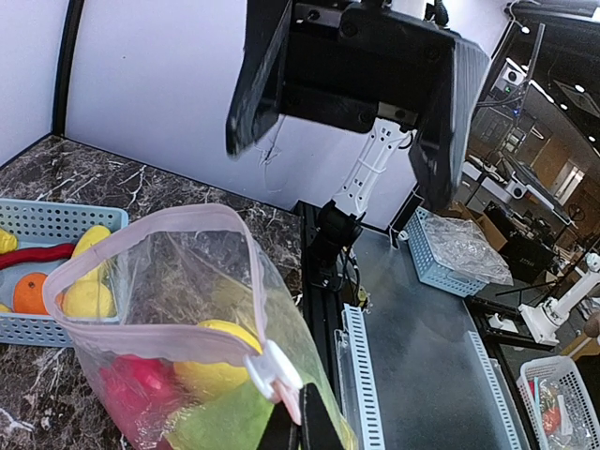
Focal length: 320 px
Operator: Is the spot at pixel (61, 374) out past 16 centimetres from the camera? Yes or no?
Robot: yes
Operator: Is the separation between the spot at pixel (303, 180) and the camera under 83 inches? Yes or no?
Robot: yes
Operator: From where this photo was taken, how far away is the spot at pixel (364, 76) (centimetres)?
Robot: 14.9 centimetres
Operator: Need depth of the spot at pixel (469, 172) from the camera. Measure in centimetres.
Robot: 76.5 centimetres
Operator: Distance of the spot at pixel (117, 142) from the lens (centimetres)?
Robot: 76.1 centimetres
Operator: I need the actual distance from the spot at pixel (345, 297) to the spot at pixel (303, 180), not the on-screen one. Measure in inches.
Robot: 13.6 inches
